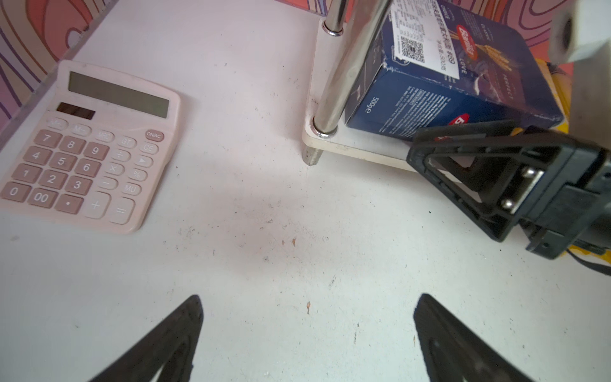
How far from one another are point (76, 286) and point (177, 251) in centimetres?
8.0

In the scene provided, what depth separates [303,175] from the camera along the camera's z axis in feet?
0.90

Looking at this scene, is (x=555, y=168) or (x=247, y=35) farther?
(x=247, y=35)

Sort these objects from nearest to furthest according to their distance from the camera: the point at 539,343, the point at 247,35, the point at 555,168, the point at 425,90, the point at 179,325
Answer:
the point at 179,325
the point at 555,168
the point at 425,90
the point at 539,343
the point at 247,35

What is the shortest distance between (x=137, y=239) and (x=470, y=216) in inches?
11.43

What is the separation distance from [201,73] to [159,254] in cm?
23.1

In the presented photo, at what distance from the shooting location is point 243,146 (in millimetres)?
272

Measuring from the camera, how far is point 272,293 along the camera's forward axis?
21.9cm

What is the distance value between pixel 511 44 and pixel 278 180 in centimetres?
30.5

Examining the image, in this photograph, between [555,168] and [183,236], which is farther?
[183,236]

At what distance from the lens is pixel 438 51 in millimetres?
194

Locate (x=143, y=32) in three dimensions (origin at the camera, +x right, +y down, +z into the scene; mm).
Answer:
(-234, -205, 304)

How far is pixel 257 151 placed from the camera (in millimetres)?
274

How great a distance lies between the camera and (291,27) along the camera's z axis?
0.38 m

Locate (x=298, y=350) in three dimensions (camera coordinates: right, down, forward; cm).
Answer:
(-0.9, 14.7, 20.6)

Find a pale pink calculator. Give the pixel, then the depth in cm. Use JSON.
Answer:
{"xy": [95, 145], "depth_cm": 21.0}

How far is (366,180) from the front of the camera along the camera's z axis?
0.29m

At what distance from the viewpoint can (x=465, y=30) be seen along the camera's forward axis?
0.23 m
